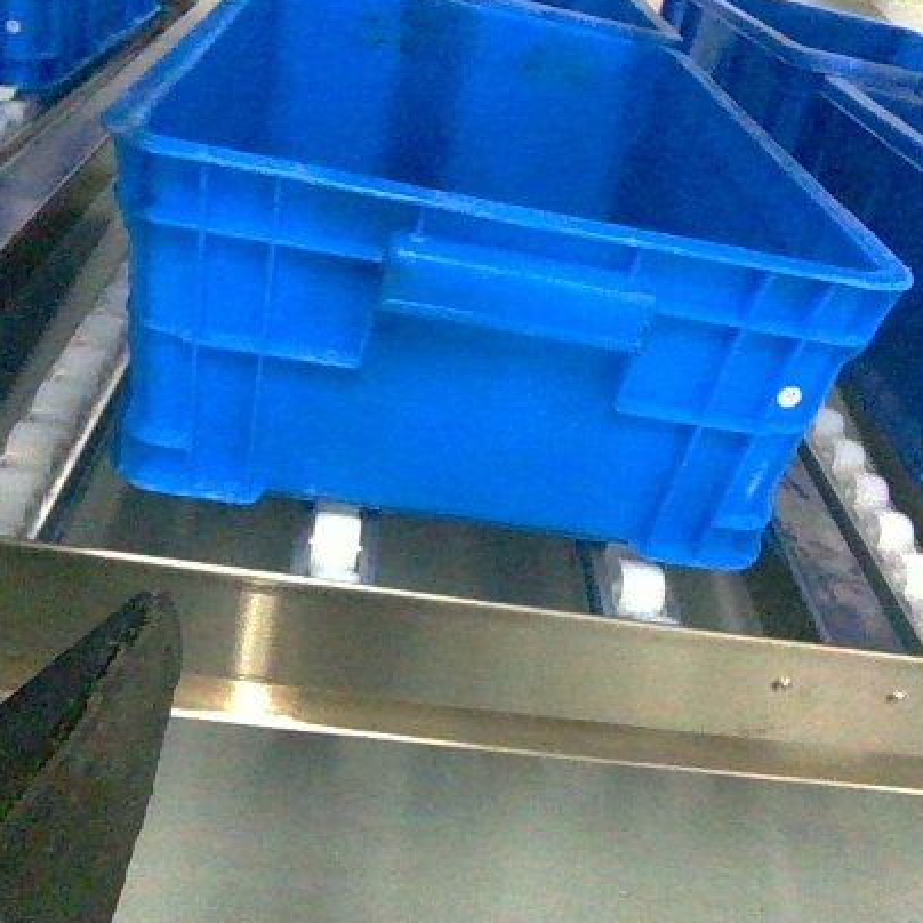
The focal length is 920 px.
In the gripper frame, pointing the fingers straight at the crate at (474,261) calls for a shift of 0.5 centimeters to the left and 4.9 centimeters down.
